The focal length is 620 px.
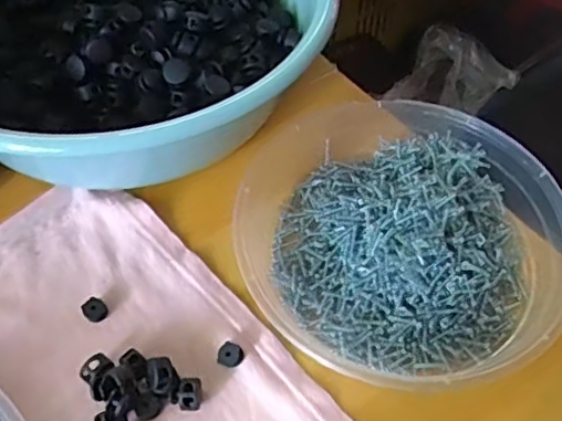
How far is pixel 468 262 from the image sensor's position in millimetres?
372

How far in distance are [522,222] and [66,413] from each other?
12.02 inches

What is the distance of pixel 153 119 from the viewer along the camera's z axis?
390 mm

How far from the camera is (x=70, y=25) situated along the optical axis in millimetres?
436

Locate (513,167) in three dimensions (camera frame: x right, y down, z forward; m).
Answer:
(0.156, -0.029, 0.413)

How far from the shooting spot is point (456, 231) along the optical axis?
38.2 centimetres

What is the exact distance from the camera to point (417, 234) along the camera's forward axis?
368mm

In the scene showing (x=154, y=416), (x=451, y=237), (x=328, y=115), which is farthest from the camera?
(x=328, y=115)

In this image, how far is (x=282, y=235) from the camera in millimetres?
408

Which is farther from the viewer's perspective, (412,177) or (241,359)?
(412,177)

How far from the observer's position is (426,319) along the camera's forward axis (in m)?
0.358

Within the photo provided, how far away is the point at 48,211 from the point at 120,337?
0.353 ft

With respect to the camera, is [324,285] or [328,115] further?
[328,115]

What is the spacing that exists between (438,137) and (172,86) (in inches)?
7.29

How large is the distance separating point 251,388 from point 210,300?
2.39 inches

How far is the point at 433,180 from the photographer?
0.399 meters

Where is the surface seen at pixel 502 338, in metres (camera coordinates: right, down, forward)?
(0.131, 0.076, 0.363)

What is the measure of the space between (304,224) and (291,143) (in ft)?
0.184

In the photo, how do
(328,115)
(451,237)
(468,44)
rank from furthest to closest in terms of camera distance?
1. (468,44)
2. (328,115)
3. (451,237)

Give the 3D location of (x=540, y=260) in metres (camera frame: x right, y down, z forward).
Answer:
(0.165, 0.032, 0.392)

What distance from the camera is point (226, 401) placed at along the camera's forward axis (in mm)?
348

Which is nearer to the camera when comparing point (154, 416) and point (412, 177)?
point (154, 416)

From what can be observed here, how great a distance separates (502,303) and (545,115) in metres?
0.795
